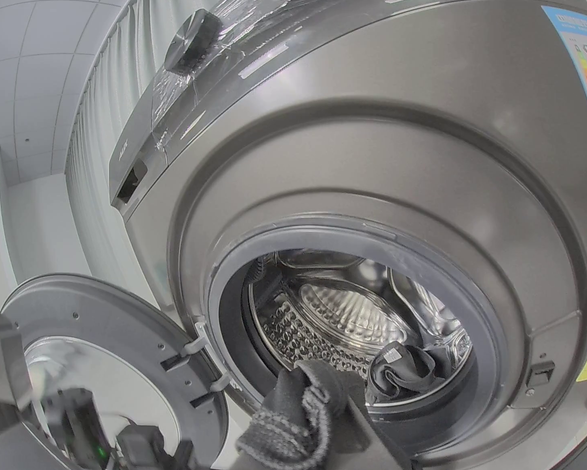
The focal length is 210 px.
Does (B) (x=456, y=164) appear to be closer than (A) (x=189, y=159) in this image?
Yes

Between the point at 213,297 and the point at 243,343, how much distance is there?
4.26 inches

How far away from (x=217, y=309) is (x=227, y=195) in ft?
0.443

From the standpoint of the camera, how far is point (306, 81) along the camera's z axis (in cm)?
11.2

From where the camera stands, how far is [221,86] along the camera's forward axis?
13.9 centimetres

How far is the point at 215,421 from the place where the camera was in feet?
0.821

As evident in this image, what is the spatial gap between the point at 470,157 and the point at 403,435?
12.56 inches

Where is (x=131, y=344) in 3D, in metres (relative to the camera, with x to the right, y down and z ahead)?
(-0.226, 0.141, 0.223)

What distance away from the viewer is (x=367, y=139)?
0.369 ft

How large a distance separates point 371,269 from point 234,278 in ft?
1.056

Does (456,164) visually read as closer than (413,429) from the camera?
Yes

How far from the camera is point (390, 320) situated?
0.447 metres

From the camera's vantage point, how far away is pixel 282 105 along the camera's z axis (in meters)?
0.124

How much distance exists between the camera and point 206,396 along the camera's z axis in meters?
0.253

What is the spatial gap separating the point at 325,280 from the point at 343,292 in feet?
0.178

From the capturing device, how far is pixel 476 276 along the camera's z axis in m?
0.099

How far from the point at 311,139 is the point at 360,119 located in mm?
34

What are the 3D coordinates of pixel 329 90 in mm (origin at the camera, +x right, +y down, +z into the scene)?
(19, -83, 108)

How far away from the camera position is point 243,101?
0.134m

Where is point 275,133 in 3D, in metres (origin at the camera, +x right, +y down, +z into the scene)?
(-0.013, -0.070, 0.140)

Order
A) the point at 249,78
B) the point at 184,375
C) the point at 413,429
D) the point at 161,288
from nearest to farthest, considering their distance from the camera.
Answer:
1. the point at 249,78
2. the point at 413,429
3. the point at 184,375
4. the point at 161,288

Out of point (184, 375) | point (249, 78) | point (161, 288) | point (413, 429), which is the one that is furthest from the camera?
point (161, 288)

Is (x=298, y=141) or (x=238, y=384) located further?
(x=238, y=384)
